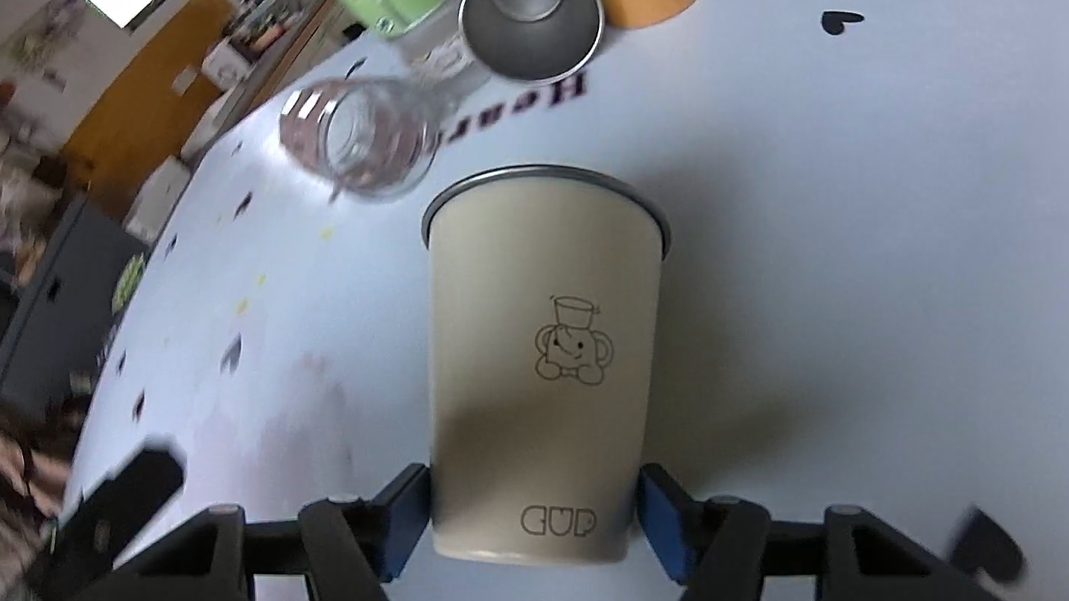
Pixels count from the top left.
Question: Compare the white counter near (861, 238) with the cream cup near (544, 357): which one is closer to the camera?
Answer: cream cup

Question: Any idea how wide the cream cup near (544, 357) is? Give it in metres. Leave out the unit.
Answer: 0.053

Question: Tell me the actual length of the cream cup near (544, 357). Give it in metres. Leave out the unit.
Answer: 0.089

Question: what's the real distance the cream cup near (544, 357) to the white counter near (861, 238)
Give it in metres. Leave out the unit.
Answer: 0.129

